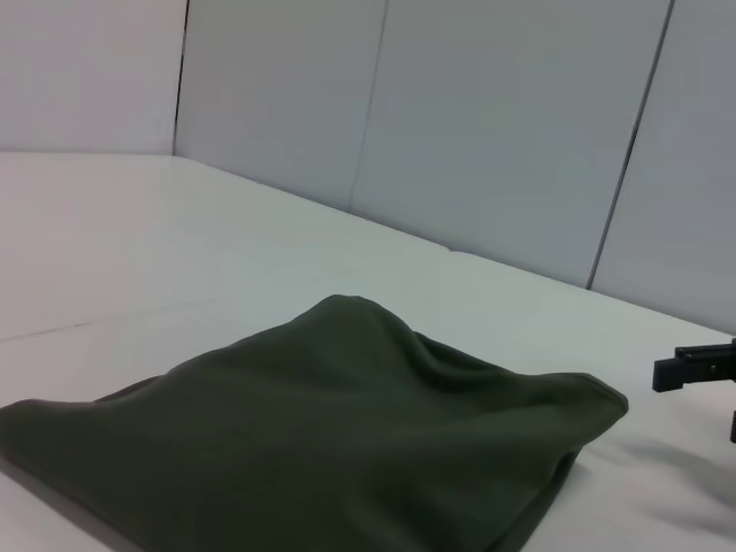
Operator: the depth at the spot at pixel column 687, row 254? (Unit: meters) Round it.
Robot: about 0.77m
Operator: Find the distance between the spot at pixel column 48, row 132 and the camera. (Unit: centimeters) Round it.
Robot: about 101cm
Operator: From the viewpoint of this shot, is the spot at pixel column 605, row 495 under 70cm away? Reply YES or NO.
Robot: YES
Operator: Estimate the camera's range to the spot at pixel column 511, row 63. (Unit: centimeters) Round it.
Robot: about 84cm
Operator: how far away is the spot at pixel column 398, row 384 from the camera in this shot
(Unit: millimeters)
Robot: about 465mm
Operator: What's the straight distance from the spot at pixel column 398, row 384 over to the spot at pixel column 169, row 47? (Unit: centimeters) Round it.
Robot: about 84cm
